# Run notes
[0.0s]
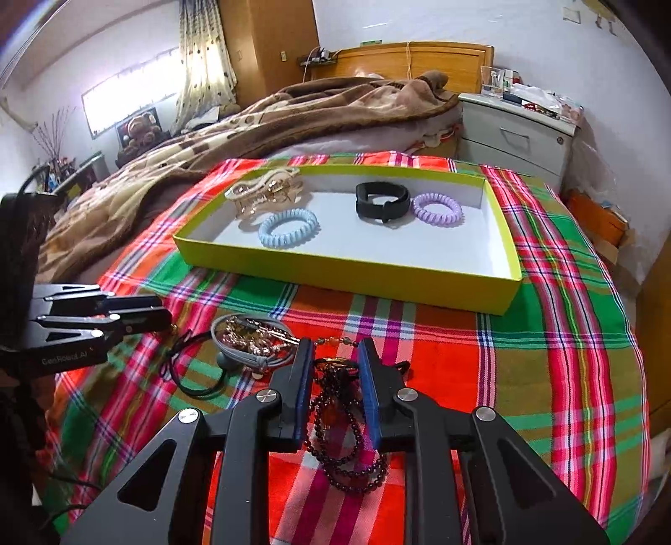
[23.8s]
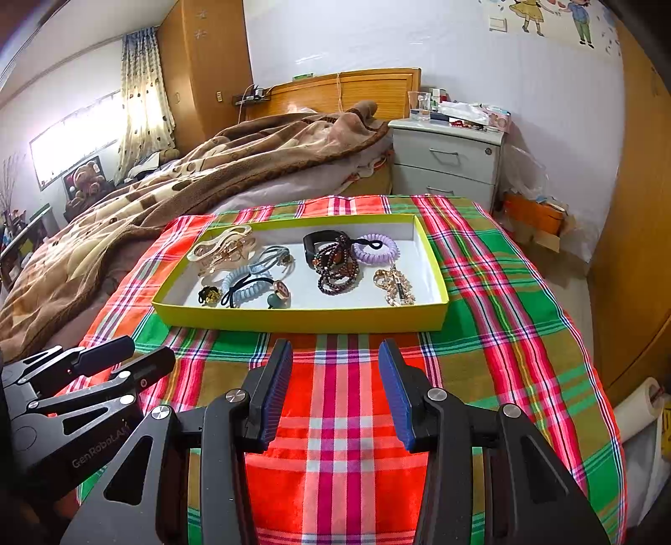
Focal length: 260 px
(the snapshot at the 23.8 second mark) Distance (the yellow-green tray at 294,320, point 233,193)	498 mm
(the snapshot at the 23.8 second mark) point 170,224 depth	432 mm
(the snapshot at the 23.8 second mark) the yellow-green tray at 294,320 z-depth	203 mm
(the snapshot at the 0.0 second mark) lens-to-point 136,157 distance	1421 mm
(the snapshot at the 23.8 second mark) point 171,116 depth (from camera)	1727 mm
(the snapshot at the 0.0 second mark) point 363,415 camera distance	119 mm
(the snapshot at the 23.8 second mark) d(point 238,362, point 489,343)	211 mm
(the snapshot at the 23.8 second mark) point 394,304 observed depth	230 mm
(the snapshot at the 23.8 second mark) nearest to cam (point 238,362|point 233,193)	point 238,362
